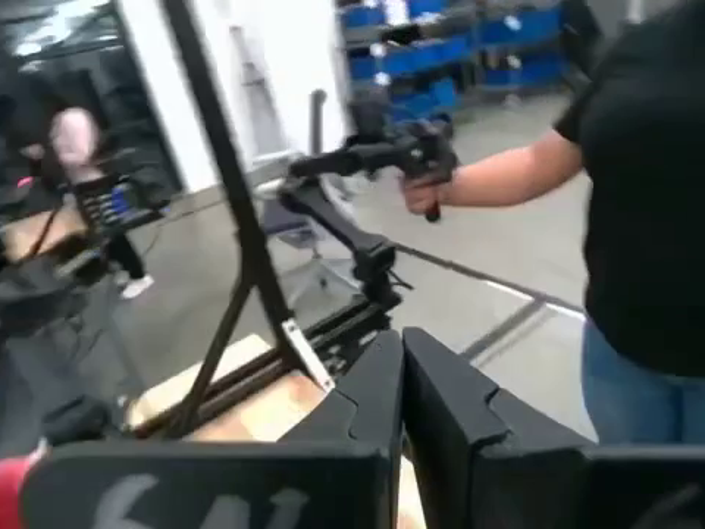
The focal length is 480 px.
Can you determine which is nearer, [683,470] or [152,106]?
[683,470]

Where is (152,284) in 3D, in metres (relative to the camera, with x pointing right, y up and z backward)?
(-1.581, -0.158, -3.774)

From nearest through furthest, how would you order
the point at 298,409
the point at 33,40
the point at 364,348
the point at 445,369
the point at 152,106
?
the point at 445,369, the point at 298,409, the point at 364,348, the point at 33,40, the point at 152,106

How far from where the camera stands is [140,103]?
4.844 meters

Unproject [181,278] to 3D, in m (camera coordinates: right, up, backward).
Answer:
(-1.342, -0.111, -3.755)

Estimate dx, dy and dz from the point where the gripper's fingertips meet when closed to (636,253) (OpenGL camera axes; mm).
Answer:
(403, 36, -571)

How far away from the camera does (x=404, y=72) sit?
5.268 metres

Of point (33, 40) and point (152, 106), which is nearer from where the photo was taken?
point (33, 40)

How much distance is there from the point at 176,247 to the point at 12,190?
1.548 meters

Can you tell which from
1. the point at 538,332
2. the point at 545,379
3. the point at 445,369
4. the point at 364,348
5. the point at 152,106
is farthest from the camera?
the point at 152,106

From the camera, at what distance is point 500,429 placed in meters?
0.060

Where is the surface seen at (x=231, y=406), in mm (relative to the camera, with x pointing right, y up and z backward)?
(-225, -265, -887)

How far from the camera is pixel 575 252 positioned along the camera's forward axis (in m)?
3.104

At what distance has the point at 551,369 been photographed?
2.196 meters

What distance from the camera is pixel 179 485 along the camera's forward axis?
0.113 ft

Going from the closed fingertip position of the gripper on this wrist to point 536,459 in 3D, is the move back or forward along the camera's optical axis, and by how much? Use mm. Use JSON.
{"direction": "back", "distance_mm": 65}

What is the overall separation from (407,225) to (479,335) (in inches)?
65.90

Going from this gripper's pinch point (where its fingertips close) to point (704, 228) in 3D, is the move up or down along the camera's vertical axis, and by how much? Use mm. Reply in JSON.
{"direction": "up", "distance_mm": 66}

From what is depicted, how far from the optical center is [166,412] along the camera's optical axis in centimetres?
87.3

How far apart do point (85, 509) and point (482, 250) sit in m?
3.464

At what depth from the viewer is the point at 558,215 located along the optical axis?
11.980 feet

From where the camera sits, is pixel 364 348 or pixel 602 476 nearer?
pixel 602 476

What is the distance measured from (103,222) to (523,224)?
2.855 metres

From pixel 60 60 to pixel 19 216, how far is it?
2.406 m

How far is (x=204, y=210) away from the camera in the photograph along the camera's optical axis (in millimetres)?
5265

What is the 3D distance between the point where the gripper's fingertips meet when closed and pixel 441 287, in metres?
3.012

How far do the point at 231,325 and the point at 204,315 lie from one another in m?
2.407
